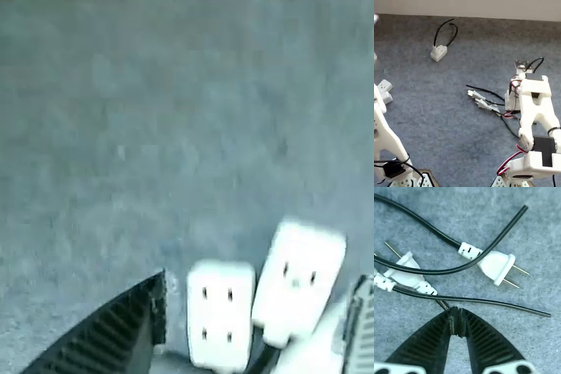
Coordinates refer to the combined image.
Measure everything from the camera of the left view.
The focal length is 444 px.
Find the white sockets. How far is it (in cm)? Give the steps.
Pixel: (221, 312)
Endpoints: (187, 316), (251, 320)
Apparent span = sqrt((251 - 187)^2 + (320 - 316)^2) = 64 px
Actual span ≈ 3.0 cm
Distance from the camera = focal length * actual span / apparent span = 444 * 3.0 / 64 = 20.8 cm
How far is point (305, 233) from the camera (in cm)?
19.4
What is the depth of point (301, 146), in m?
0.205
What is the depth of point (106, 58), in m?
0.225
